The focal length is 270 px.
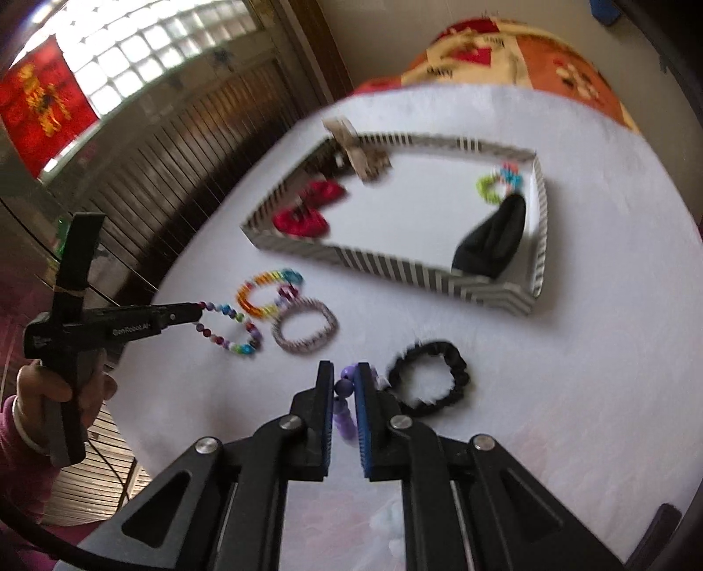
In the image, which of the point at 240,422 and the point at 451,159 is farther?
the point at 451,159

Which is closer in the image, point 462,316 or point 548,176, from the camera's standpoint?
point 462,316

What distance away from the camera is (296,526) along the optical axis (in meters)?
0.158

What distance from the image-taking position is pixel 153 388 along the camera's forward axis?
27.7cm

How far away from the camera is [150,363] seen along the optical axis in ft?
0.993

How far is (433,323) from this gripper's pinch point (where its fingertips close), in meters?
0.117

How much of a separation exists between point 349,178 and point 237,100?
41.1 cm

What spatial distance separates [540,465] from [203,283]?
425 millimetres

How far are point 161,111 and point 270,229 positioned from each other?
0.374 metres

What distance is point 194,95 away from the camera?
379 mm

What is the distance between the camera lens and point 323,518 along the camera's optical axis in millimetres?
158

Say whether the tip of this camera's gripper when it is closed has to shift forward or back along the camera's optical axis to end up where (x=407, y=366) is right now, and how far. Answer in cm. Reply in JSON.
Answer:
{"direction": "forward", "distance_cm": 7.4}

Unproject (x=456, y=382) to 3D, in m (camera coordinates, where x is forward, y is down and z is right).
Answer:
(0.176, 0.060, 0.085)

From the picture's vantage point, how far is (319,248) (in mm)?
262

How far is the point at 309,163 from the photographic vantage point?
1.161 ft

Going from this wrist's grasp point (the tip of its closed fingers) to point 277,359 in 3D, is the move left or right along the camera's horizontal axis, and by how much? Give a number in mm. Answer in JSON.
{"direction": "left", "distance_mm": 59}

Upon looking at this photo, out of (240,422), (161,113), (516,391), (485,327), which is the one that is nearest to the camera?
(516,391)

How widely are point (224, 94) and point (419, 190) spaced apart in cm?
51.3

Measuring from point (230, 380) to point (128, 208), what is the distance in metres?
0.405

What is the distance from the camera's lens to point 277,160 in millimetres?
467

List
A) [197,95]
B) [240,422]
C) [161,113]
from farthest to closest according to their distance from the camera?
1. [197,95]
2. [161,113]
3. [240,422]

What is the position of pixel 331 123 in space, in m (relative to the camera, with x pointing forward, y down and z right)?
(0.331, -0.258, -0.011)

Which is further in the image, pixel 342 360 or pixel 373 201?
pixel 373 201

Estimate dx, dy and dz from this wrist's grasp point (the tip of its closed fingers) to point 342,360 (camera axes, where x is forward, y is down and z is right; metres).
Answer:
(0.095, 0.015, 0.002)

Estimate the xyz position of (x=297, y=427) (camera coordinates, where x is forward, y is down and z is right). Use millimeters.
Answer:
(72, 37, -12)

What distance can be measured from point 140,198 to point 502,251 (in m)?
0.574

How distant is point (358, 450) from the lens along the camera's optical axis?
181mm
